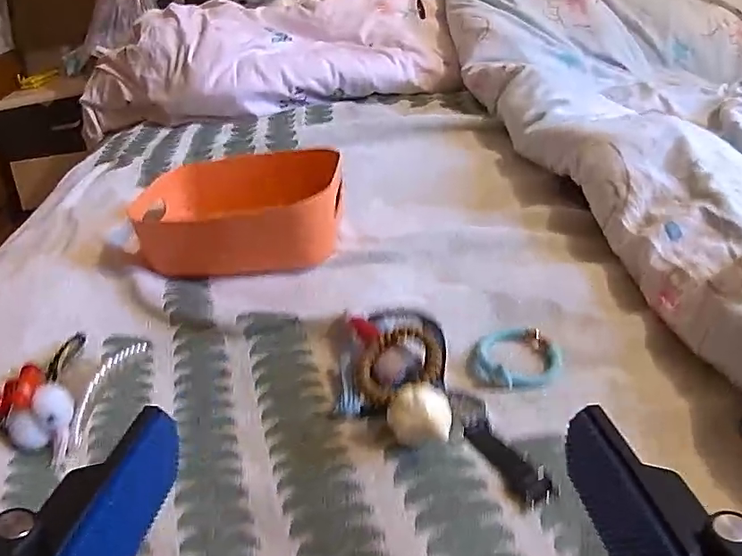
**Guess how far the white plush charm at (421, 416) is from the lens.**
The depth is 28.9 cm.

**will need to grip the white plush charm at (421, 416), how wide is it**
Maybe 3.6 cm.

